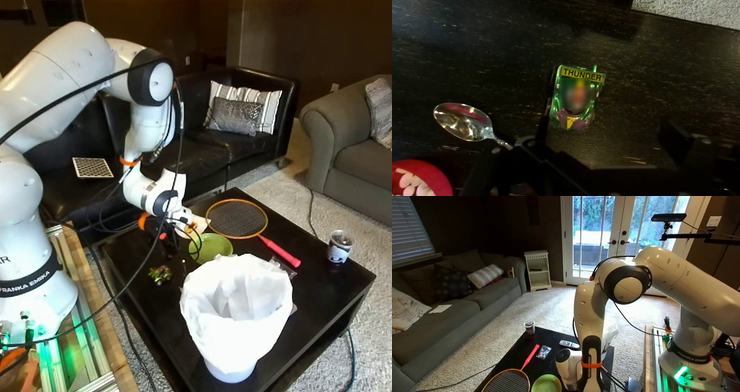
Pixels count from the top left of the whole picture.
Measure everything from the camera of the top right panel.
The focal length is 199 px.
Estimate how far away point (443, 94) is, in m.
0.255
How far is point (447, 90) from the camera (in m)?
0.254
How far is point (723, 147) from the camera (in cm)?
28.2
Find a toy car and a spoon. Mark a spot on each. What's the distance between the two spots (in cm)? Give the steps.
Toy car: at (573, 119), depth ≈ 23.5 cm
Spoon: at (463, 121), depth ≈ 24.1 cm
Gap in the image plane ≈ 13.2 cm
Depth gap = 24.1 − 23.5 = 0.6 cm
Total distance = √(gap in the image plane² + depth gap²) = √(13.2² + 0.6²) = 13.2 cm
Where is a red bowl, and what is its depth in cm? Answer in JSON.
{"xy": [432, 174], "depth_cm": 23.9}
